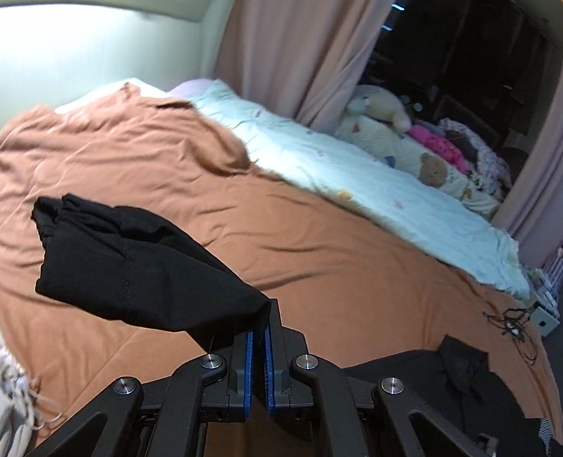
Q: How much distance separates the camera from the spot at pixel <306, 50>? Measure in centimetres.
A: 103.3 cm
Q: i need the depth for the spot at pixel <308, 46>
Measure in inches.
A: 40.2 in
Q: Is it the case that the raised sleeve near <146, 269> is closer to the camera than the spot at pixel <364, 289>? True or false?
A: true
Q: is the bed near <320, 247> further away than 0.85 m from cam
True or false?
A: false
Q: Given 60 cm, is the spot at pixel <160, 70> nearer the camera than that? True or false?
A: false
